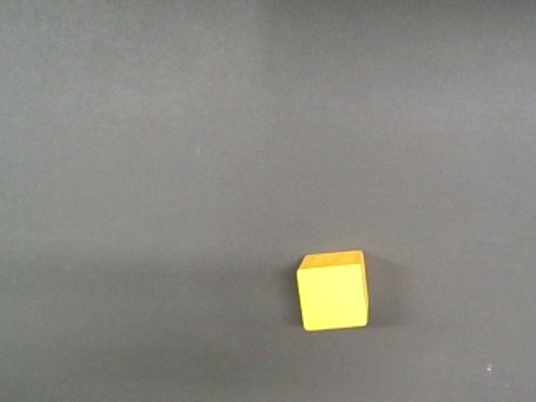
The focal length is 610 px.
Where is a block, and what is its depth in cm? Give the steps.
Position in the image: (332, 293)
Endpoints: (330, 251), (336, 330)
Span in pixels = sqrt((336 - 330)^2 + (330 - 251)^2) = 79 px
Physical span ≈ 6.6 cm
Distance from the camera = focal length * physical span / span in pixels = 610 * 6.6 / 79 = 51.0 cm
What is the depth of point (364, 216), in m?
0.515
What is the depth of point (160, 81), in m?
0.502
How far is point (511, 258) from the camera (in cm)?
51.5
